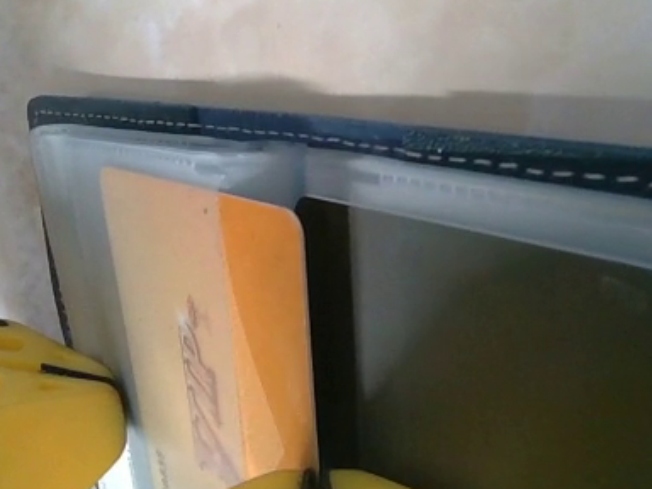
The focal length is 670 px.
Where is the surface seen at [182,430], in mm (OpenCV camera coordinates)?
(-26, 34, 122)

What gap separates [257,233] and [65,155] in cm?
5.8

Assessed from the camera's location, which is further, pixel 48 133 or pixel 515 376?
pixel 48 133

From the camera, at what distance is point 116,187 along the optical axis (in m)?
0.117

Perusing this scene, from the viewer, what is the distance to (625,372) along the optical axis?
0.217ft

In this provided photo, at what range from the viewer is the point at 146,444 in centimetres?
13.6

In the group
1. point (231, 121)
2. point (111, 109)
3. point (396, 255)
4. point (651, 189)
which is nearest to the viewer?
point (651, 189)

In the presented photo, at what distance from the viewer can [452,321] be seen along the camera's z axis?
8.0 centimetres

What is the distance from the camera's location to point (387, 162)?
0.269 feet

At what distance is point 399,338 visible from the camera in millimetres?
86

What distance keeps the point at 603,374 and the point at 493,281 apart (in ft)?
0.049

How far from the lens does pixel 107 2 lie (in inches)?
5.05

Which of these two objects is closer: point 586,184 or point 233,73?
point 586,184

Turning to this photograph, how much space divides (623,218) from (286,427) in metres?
0.057

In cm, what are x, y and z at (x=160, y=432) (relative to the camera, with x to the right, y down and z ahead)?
(-3.2, 3.7, 12.9)

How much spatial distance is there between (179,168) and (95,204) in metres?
0.032

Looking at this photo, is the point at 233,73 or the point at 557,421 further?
the point at 233,73

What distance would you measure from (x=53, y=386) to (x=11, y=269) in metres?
0.085

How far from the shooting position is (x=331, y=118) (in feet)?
0.302

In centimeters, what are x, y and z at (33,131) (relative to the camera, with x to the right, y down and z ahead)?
(-6.2, -2.4, 14.0)

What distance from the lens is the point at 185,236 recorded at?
10.4 cm

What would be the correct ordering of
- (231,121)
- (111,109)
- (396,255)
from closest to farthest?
(396,255)
(231,121)
(111,109)
